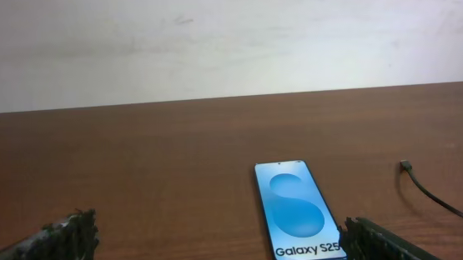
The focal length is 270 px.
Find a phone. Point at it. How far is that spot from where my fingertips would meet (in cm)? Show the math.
Where the fingertips would meet: at (222, 229), depth ≈ 9.5 cm
Phone: at (299, 219), depth ≈ 30.2 cm
Ahead = object depth - fingertip depth = 30.2 - 9.5 = 20.7 cm
Right of the fingertips ≈ 8.5 cm
Down from the fingertips ≈ 6.2 cm
Total distance = √(ahead² + right² + down²) = √(20.7² + 8.5² + 6.2²) = 23.2 cm
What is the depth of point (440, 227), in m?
0.287
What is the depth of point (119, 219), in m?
0.325
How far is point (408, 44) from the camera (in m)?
0.581
